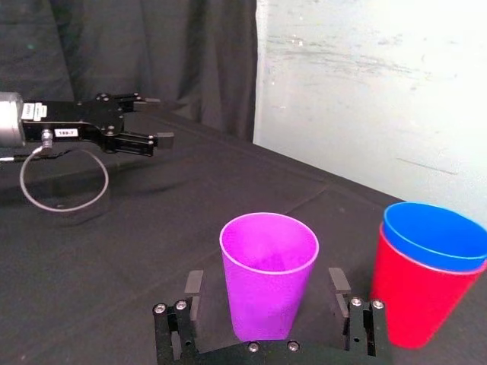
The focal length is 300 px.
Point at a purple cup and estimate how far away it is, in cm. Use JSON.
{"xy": [269, 250], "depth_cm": 22.9}
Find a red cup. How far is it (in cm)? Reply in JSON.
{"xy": [420, 294], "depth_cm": 18.6}
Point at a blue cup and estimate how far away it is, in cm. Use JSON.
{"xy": [435, 236], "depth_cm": 22.2}
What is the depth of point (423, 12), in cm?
57.1
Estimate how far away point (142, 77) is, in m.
0.773
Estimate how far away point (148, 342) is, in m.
0.213
